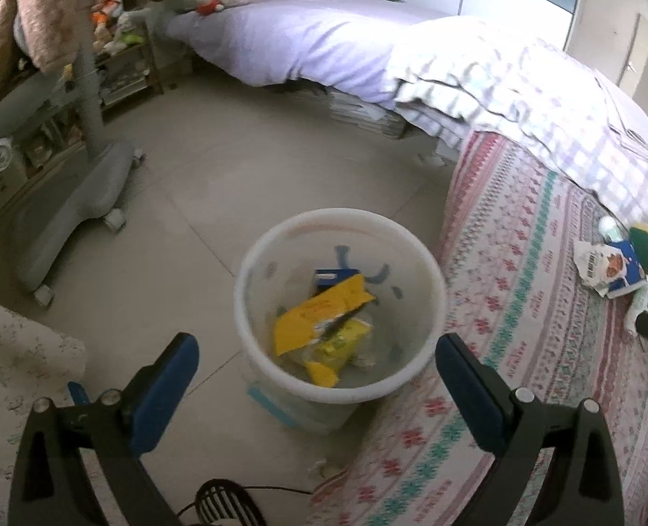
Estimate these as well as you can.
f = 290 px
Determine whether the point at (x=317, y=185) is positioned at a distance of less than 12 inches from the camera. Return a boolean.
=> false
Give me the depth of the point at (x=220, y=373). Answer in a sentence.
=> The distance between the lens and the point at (x=220, y=373) is 19 inches.
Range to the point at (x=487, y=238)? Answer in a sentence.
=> The distance from the camera to the point at (x=487, y=238) comes out to 11 inches.
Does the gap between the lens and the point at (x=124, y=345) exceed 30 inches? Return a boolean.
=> false
